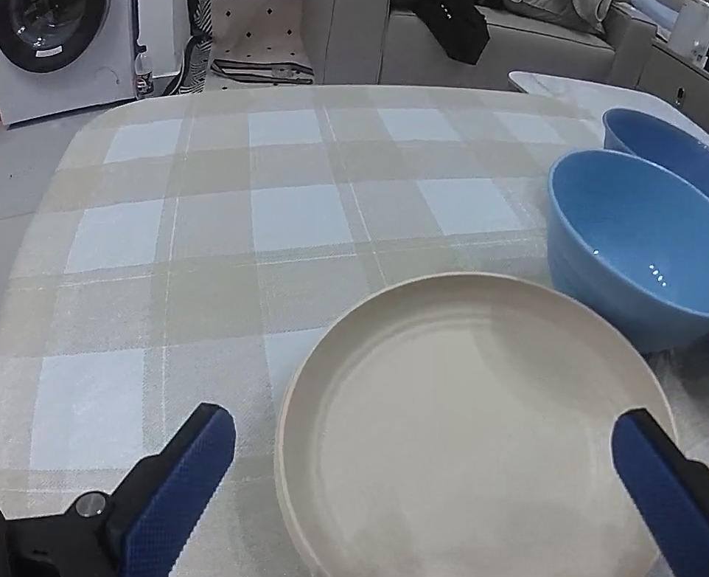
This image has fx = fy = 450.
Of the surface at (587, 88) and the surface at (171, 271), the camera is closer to the surface at (171, 271).
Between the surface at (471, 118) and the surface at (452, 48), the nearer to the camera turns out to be the surface at (471, 118).
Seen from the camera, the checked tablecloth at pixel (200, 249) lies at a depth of 37.6 centimetres.
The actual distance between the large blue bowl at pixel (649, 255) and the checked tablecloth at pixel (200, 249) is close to 43.0 centimetres.
